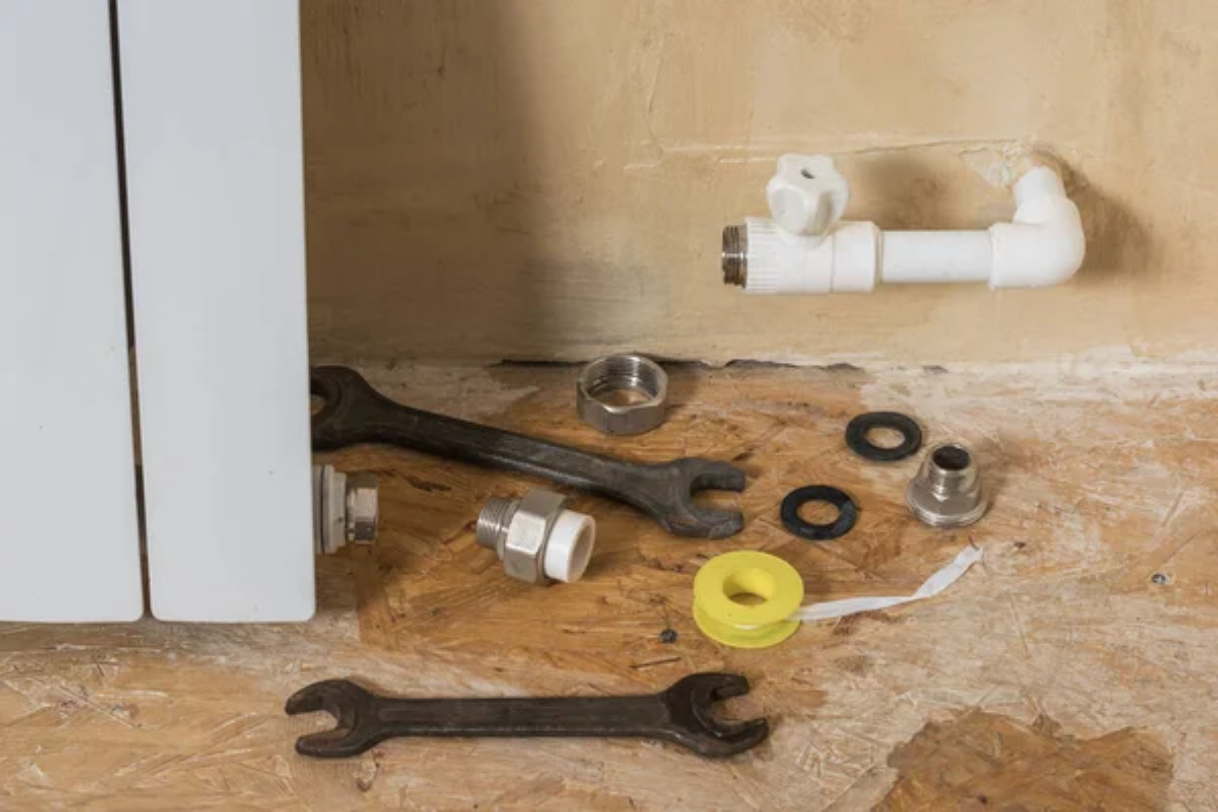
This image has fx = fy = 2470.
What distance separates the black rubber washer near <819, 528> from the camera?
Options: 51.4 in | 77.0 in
51.4 in
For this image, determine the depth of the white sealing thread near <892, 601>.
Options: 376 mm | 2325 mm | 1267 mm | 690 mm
1267 mm
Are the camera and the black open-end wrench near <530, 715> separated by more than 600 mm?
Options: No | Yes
Yes
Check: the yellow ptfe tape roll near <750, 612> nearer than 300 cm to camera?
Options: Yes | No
Yes
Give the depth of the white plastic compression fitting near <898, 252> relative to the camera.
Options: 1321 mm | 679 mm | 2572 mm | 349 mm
1321 mm
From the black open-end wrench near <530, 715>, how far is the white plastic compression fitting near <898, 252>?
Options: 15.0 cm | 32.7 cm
32.7 cm
